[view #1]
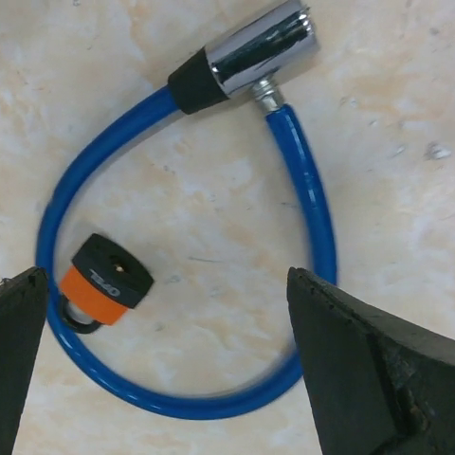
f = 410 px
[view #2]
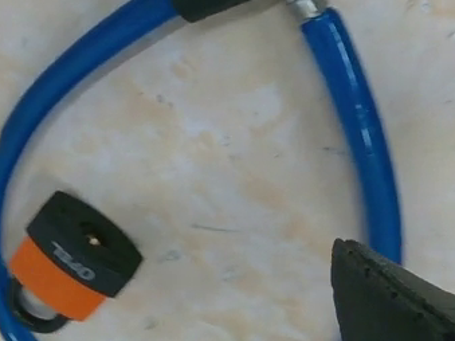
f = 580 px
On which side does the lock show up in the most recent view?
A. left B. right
A.
